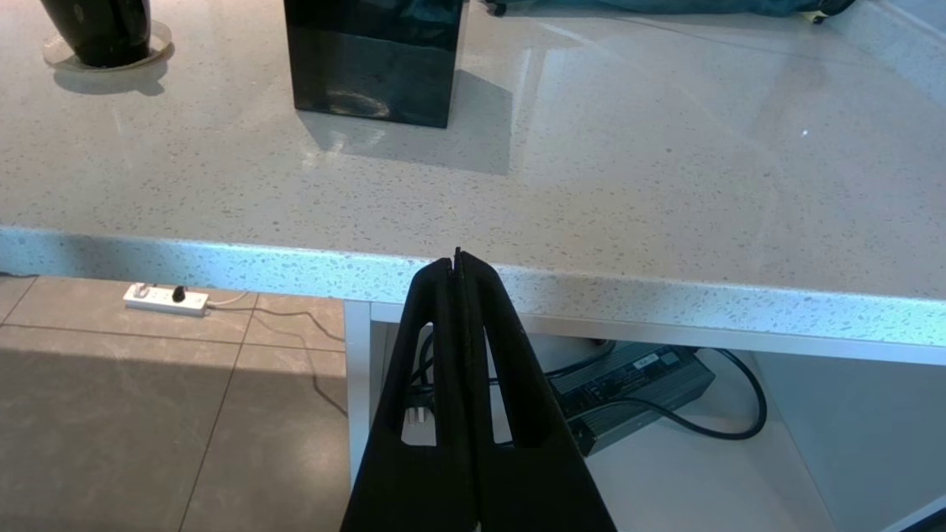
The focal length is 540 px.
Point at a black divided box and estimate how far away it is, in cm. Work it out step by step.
Position in the image: (372, 37)
Opposite edges: (290, 58), (455, 58)
Span in the image = 455 - 290 = 165 px
True span ≈ 12.2 cm
Depth = focal length * true span / span in the image = 540 * 12.2 / 165 = 39.9 cm
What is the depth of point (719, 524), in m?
0.54
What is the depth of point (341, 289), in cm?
32.0
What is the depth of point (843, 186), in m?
0.38
